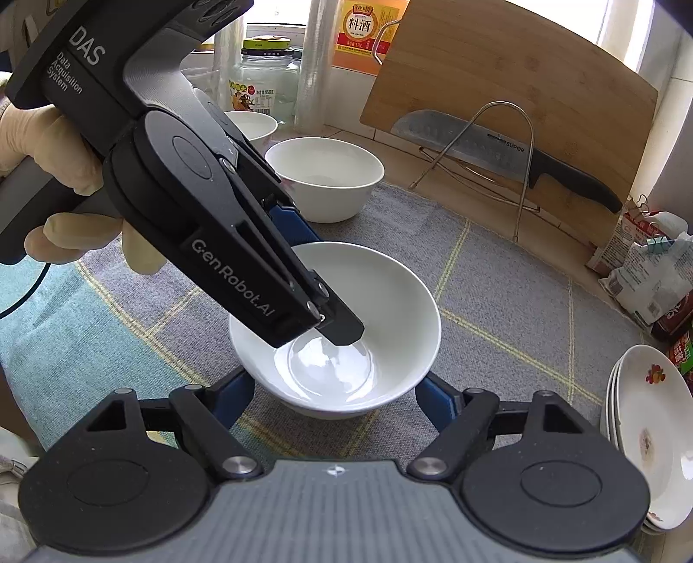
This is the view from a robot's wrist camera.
Input: What's the z-distance of the surface at <533, 358> from the camera? I need it in centimetres.
Output: 22.8 cm
Input: How far are the surface at <487, 164> and the surface at <533, 358> from each other? I need it in centimetres.
Output: 22.3 cm
Input: Which is nearer to the camera, would you say: the surface at <303, 53> or the surface at <456, 326>?
Output: the surface at <456, 326>
Input: Can you tell how far the surface at <573, 307> is from the camera? I need it in centimetres.
Output: 28.1 cm
Input: Which one is closer to the lens, the surface at <454, 191> or the surface at <487, 164>, in this image?
Output: the surface at <487, 164>
Input: How far away does the surface at <281, 114> sit from the point where this was shot? I need it in centimetres.
Output: 43.6 cm
